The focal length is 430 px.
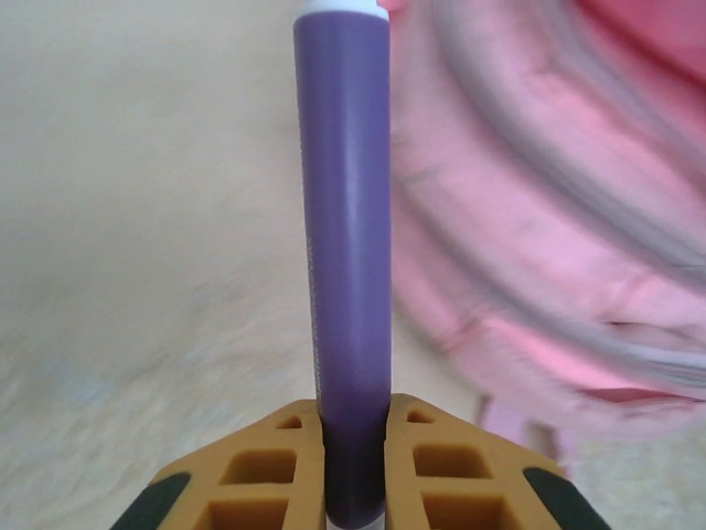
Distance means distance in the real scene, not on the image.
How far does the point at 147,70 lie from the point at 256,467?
272 mm

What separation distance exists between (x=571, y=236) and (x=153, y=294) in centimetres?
20.6

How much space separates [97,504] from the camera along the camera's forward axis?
0.643ft

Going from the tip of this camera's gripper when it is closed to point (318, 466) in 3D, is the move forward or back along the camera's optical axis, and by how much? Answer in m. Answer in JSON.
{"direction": "back", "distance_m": 0.027}

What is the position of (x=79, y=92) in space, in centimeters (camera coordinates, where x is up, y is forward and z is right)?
(10.1, 25.0, -15.7)

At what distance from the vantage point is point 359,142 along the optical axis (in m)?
0.064

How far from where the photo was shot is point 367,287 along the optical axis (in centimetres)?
7.1

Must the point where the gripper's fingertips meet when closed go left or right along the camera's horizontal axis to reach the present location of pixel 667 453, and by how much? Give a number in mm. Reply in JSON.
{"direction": "right", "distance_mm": 209}

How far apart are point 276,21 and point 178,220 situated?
0.165 metres

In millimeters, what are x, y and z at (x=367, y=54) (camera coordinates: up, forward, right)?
(30, 61, 3)

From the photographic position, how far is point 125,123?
0.828 ft

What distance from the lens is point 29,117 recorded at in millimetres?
238

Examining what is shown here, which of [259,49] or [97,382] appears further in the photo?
[259,49]

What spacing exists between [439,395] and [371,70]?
227 mm

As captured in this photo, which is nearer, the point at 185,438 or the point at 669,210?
the point at 669,210

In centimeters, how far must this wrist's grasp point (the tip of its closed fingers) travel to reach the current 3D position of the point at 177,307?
16.7

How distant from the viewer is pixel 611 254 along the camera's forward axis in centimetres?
18.5

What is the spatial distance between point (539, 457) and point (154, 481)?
59mm

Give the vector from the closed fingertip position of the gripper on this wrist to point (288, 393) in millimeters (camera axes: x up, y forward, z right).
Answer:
(-35, 141, -35)

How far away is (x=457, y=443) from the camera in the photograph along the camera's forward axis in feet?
0.230

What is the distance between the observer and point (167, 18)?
28.1 cm

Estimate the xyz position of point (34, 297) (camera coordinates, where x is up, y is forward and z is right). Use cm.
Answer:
(-1.6, 21.3, -15.7)

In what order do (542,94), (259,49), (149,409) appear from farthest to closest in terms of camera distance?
1. (259,49)
2. (149,409)
3. (542,94)

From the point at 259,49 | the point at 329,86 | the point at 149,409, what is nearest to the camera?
the point at 329,86

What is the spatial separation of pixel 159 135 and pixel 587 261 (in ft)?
0.786

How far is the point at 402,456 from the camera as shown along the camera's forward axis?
0.069m
